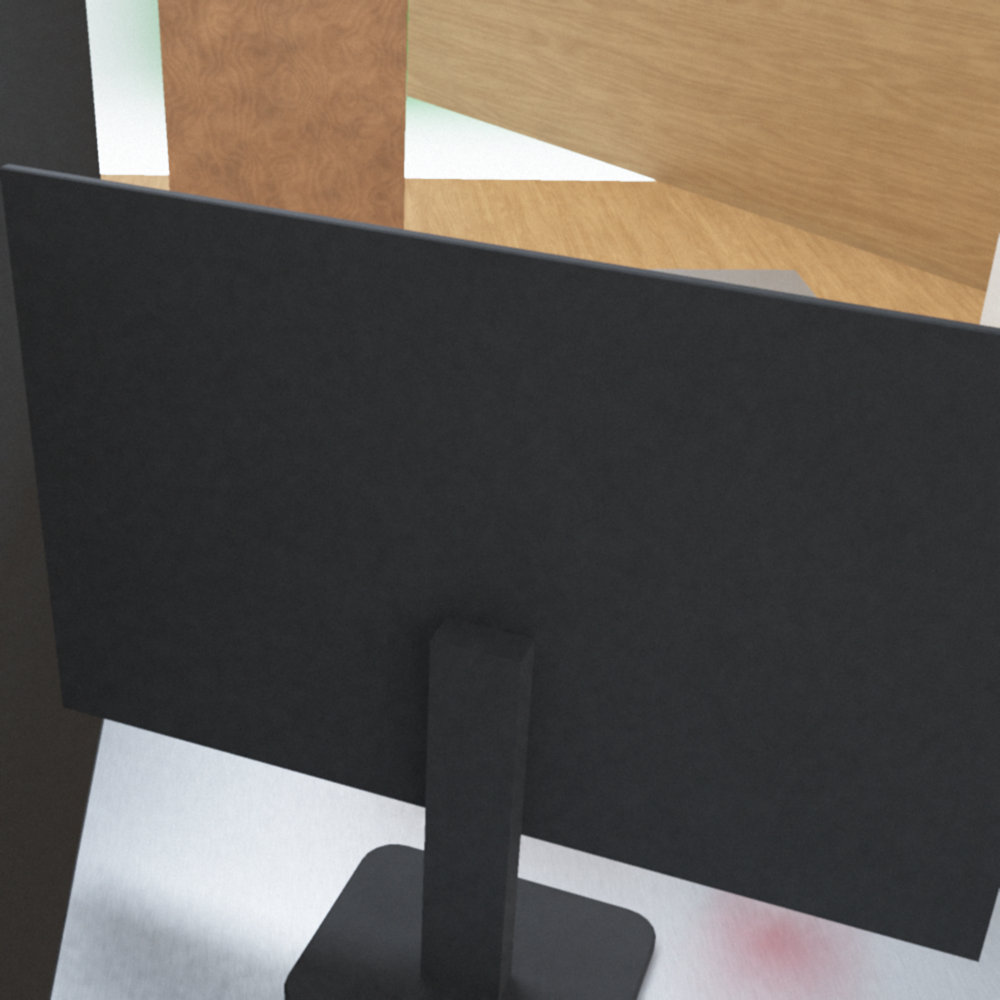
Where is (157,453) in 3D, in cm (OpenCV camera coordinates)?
(-20.6, -2.8, 89.4)

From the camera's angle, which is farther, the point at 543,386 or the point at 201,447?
the point at 201,447

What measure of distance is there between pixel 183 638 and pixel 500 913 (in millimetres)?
266

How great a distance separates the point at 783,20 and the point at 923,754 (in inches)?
186.22

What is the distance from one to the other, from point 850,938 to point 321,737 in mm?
405

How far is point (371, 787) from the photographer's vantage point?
3.145ft

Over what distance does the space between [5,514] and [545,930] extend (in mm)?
689

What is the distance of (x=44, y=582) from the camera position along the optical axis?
160.3cm

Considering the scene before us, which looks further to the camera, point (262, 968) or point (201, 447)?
point (262, 968)

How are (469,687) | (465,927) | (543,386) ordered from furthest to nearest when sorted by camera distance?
1. (465,927)
2. (469,687)
3. (543,386)

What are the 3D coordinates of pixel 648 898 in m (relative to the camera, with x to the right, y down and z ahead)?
(0.107, 0.287, 1.072)

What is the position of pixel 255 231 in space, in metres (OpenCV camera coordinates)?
(-0.132, -0.145, 0.802)

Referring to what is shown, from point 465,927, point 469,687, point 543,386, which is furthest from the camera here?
point 465,927

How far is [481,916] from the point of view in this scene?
94.0cm

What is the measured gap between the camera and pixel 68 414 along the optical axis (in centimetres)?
90.4

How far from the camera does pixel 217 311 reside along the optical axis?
83.3 centimetres

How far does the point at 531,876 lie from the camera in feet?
3.564

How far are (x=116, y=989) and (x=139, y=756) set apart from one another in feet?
0.789

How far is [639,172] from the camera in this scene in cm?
582.2

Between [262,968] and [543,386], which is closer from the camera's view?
[543,386]

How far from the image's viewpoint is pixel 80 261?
85.0cm

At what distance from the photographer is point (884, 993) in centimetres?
100.5

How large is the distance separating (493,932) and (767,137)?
474.9 centimetres
